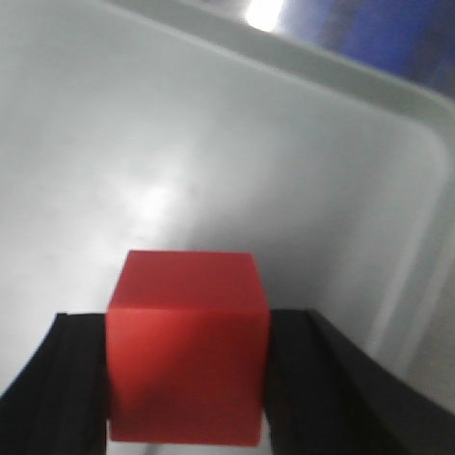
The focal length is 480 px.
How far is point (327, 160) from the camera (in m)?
0.23
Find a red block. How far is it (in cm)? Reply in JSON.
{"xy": [188, 317], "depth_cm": 9.9}
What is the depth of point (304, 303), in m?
0.23
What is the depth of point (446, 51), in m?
0.23
